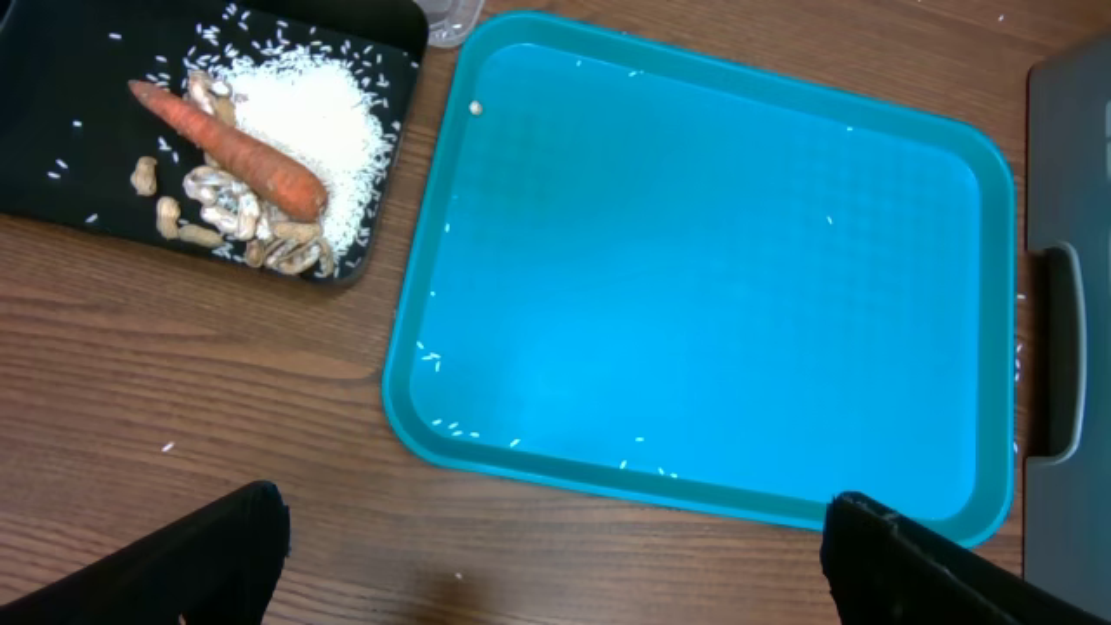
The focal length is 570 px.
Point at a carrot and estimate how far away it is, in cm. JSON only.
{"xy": [235, 148], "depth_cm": 31.8}
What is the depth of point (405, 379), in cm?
33.7
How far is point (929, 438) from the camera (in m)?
0.385
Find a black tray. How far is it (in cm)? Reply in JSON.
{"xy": [70, 165], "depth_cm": 33.3}
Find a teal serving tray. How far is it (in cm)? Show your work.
Position in the image: (712, 261)
Endpoints: (417, 226), (1013, 335)
Span in the image = √((1013 - 417)² + (335 - 226)²) = 606 px
Real span ≈ 41.6 cm
Depth = focal length · real span / span in the image = 570 · 41.6 / 606 = 39.1 cm
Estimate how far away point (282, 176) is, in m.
0.317
